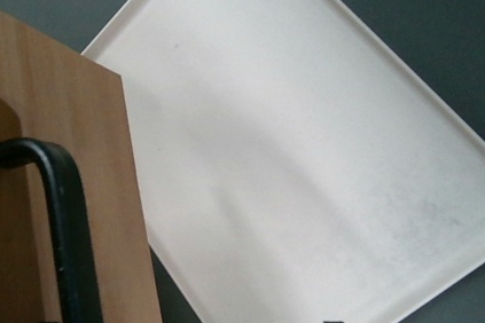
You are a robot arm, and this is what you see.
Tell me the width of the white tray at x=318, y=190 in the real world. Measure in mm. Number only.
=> 272
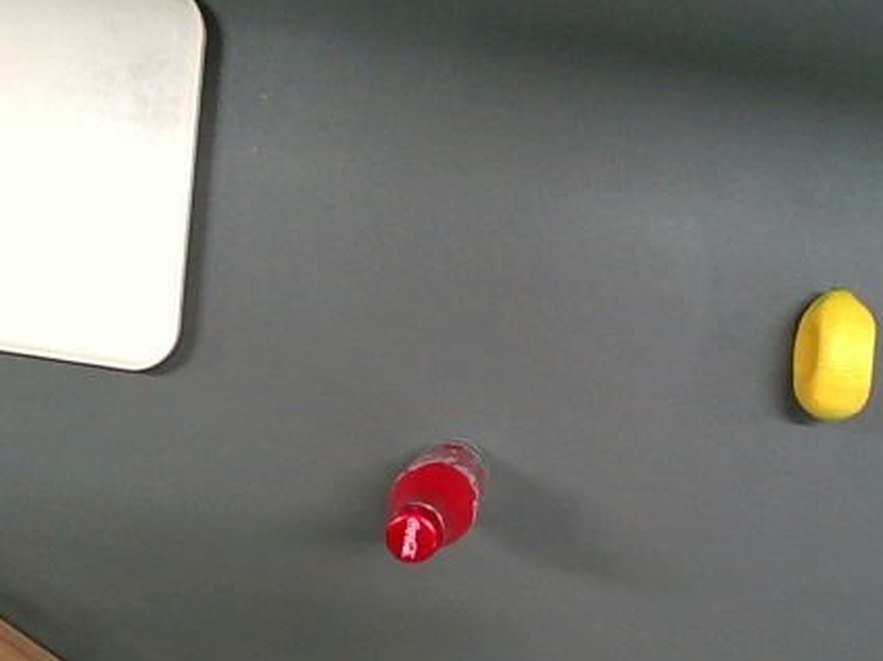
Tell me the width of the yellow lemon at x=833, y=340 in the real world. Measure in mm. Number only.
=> 50
